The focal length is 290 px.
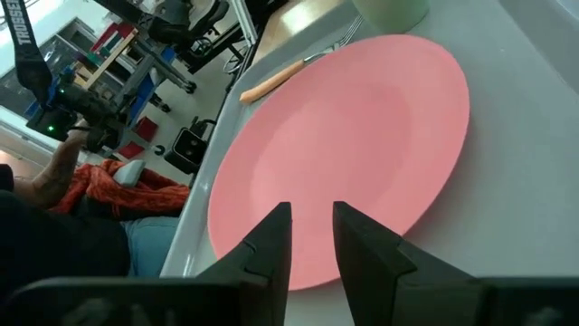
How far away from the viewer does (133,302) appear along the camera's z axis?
3.4 cm

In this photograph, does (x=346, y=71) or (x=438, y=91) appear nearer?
(x=438, y=91)

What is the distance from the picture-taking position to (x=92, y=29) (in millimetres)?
3490

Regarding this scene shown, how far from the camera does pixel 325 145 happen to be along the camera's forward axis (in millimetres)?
264

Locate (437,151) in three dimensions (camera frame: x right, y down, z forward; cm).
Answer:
(9.0, -0.7, 17.6)

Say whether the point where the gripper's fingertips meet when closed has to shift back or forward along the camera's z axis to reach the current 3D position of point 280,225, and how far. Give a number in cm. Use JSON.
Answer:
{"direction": "back", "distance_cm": 2.6}

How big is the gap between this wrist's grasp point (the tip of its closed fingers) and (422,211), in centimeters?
7.6

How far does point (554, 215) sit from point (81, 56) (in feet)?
11.96

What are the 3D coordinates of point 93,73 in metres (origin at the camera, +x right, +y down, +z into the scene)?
(-1.922, -0.883, 2.858)

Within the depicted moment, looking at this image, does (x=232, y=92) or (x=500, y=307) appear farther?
(x=232, y=92)

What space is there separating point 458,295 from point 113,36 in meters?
4.00

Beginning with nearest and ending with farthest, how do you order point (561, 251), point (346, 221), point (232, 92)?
point (346, 221) < point (561, 251) < point (232, 92)

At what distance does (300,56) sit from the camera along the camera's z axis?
41.2 centimetres

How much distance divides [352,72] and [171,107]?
388.1 cm

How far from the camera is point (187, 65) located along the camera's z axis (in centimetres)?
79.6

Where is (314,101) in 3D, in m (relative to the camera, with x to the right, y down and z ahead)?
(0.027, -0.066, 0.313)

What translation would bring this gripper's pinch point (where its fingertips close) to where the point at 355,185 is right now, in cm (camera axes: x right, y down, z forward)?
(3.9, -0.3, 10.6)

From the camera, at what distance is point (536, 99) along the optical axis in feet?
0.56

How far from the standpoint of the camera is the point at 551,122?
6.26 inches

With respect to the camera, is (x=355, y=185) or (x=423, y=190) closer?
(x=423, y=190)

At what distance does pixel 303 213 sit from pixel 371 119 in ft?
0.32

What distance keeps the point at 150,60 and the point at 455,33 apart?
11.403 feet

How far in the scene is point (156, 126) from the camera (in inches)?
142.76

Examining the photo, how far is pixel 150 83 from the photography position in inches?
127.60

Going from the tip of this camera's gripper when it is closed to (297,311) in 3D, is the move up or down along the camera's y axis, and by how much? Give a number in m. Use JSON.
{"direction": "down", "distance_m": 0.077}

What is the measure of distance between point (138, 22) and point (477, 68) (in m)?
0.68

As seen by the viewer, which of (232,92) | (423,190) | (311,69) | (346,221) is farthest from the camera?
(232,92)
